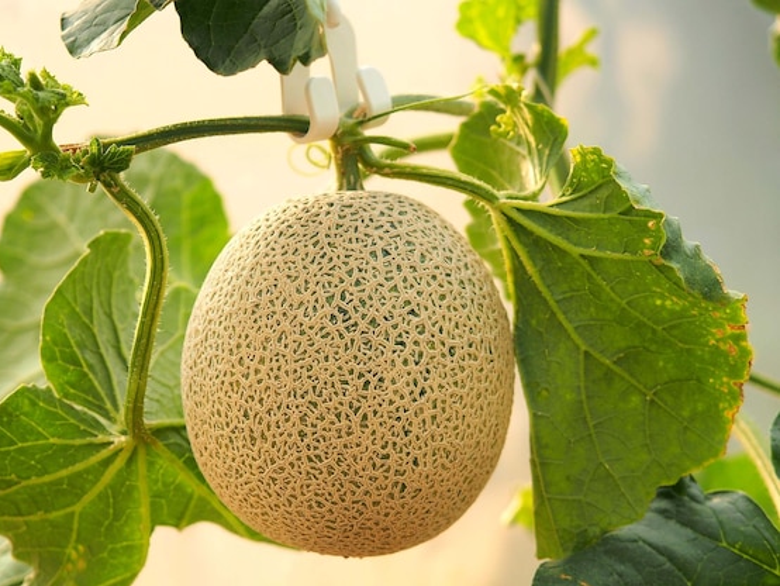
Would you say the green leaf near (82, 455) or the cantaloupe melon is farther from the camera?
green leaf
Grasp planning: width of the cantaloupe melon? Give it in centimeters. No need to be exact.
14
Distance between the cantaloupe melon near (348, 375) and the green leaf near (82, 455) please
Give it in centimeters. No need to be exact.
17
